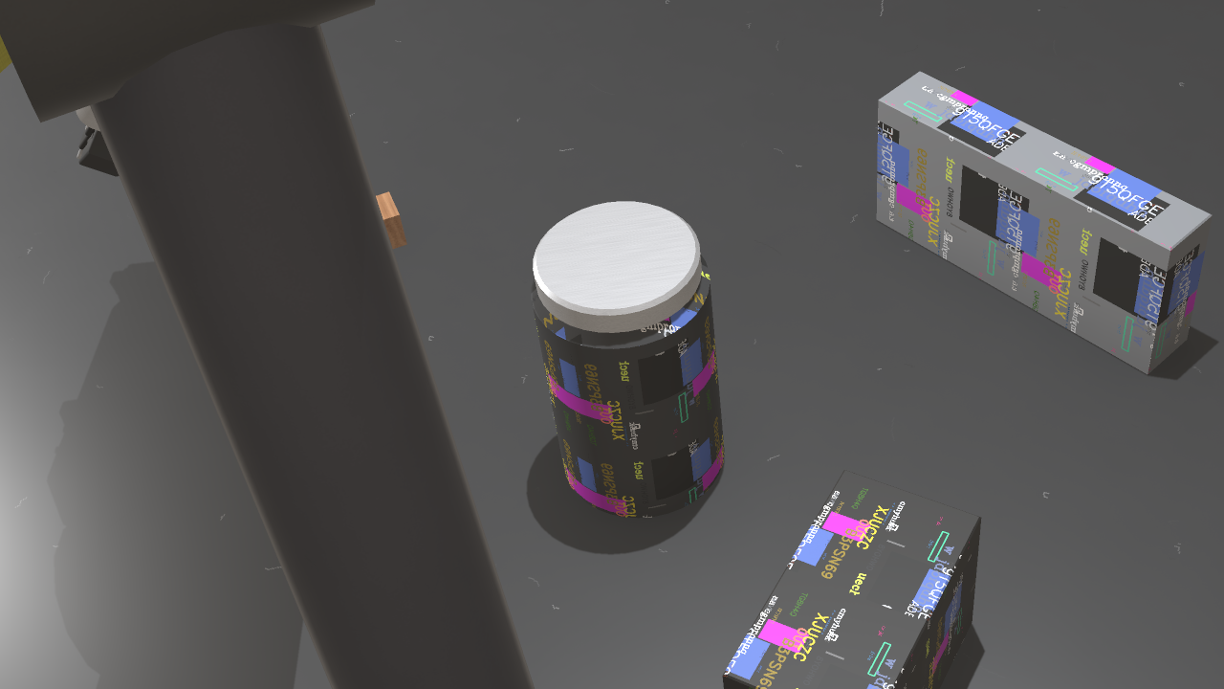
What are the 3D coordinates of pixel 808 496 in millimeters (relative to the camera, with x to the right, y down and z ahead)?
(101, 78, 833)

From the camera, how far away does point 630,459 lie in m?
0.80

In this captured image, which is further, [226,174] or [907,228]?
[907,228]

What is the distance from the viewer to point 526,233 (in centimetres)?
100.1

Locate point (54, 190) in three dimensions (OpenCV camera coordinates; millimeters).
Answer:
(-371, -102, 1082)

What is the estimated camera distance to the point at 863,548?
707 mm

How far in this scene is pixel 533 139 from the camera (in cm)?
106.7

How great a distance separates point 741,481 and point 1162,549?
20.9cm

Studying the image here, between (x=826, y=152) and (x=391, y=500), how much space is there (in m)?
0.62

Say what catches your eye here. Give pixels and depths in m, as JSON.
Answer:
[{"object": "box", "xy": [1040, 220], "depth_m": 0.864}]

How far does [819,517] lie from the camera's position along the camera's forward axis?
72.1 cm

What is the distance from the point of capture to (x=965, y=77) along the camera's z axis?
3.493ft

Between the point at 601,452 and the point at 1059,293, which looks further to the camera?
the point at 1059,293

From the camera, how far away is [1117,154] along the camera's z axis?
0.99 meters

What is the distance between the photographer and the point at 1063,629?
762mm

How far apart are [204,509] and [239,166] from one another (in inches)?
19.74

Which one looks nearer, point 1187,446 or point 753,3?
point 1187,446

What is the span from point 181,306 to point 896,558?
37.2 centimetres
